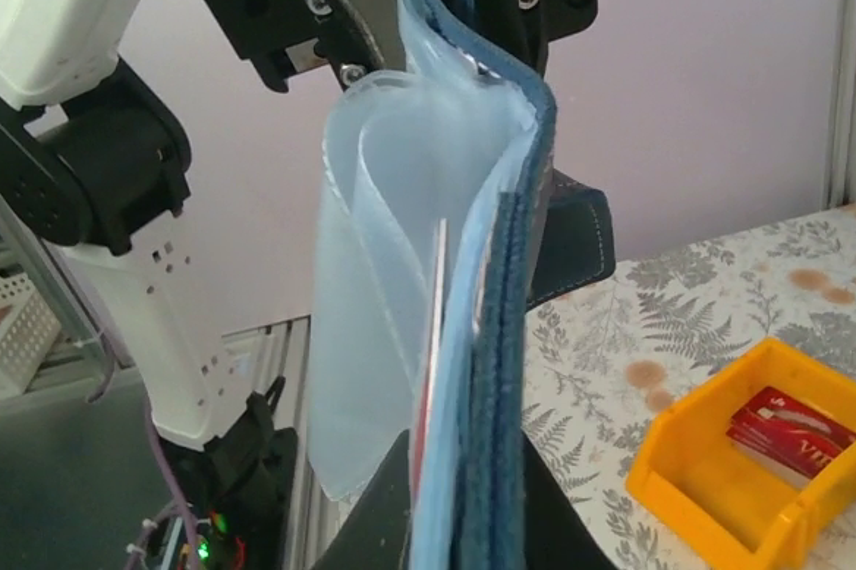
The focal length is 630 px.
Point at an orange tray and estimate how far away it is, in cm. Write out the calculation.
Pixel: (746, 519)
Edge pixels: (687, 543), (842, 375)
Apparent span = sqrt((842 - 687)**2 + (543 - 375)**2) = 229 px
Actual span ~ 18.3 cm
Distance = focal length * actual span / apparent span = 630 * 18.3 / 229 = 50.3 cm
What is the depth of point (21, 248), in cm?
73.4
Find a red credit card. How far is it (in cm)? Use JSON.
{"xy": [781, 427], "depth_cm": 52.0}
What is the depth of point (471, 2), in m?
0.11
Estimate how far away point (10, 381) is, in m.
0.83
